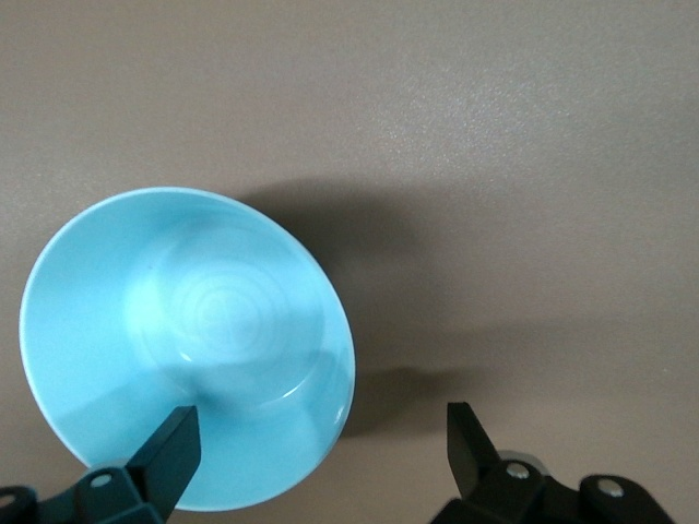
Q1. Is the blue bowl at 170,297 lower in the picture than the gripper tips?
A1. no

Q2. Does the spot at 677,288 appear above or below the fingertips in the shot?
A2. above

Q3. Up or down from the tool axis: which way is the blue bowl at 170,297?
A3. up

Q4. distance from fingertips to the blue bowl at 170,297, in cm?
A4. roughly 8.9 centimeters

